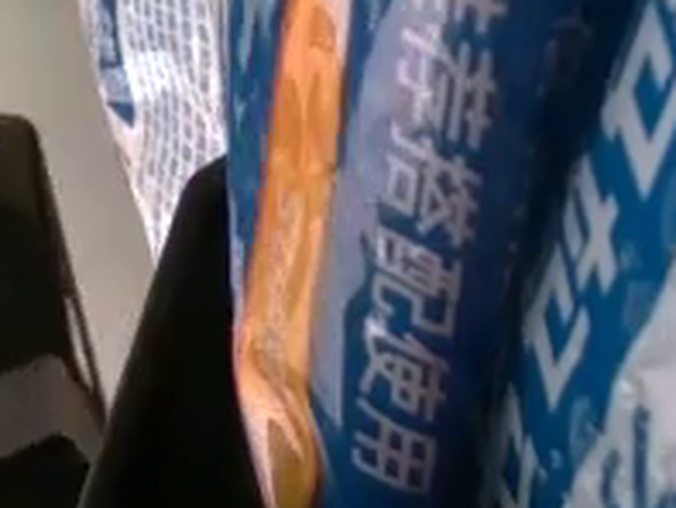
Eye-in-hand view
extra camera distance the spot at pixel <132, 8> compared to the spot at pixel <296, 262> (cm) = 6.2
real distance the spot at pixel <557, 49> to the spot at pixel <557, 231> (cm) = 1.1
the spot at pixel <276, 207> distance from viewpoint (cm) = 7.7
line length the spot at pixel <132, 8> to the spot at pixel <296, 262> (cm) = 7.3
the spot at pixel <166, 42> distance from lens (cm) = 12.9
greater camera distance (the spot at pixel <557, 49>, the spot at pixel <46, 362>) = spot at pixel <46, 362>
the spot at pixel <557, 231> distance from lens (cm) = 6.6
